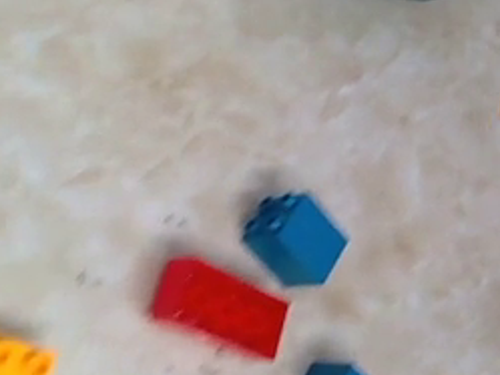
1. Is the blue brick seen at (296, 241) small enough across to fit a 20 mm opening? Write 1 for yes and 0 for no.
0
